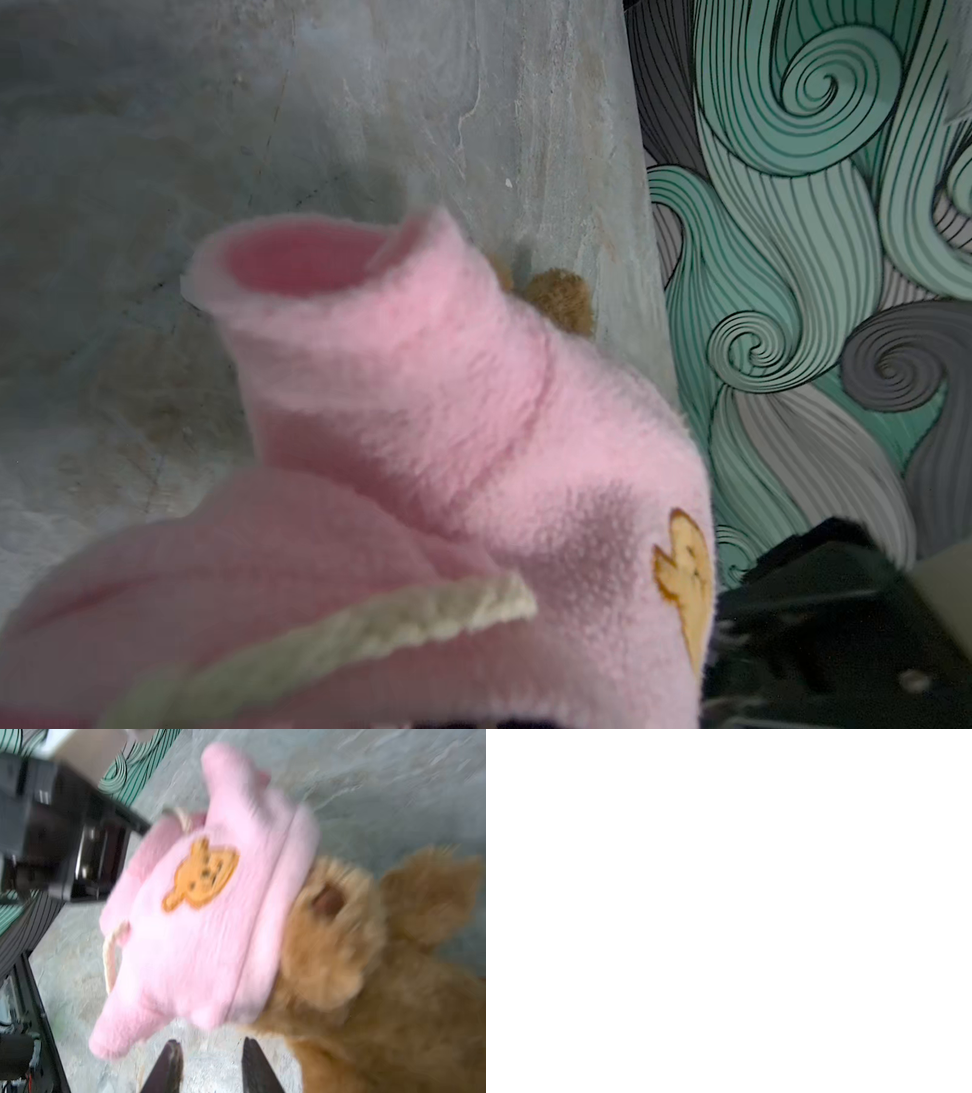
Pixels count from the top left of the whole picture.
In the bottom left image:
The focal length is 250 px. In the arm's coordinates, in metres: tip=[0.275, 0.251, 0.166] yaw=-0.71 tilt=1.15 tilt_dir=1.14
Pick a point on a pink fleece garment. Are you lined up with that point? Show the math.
Pink fleece garment: pixel (202, 928)
Going straight down, the gripper lands at: (310, 1074)
Gap right in the image ≈ 0.003 m
Gap up in the image ≈ 0.044 m
Image right, in the arm's axes = (cos(yaw), sin(yaw)) = (cos(-0.71), sin(-0.71)) = (0.758, -0.652)
Image up, in the arm's axes = (-sin(yaw), cos(yaw)) = (0.652, 0.758)
Move = gap right · image right + gap up · image up = 0.003 · (0.758, -0.652) + 0.044 · (0.652, 0.758) = (0.031, 0.031) m
New position = tip + move = (0.275, 0.251) + (0.031, 0.031) = (0.306, 0.282) m
Length of the move = √(0.031² + 0.031²) = 0.044 m
Lined up (within 0.02 m)? 0.044 ≥ 0.02, so no
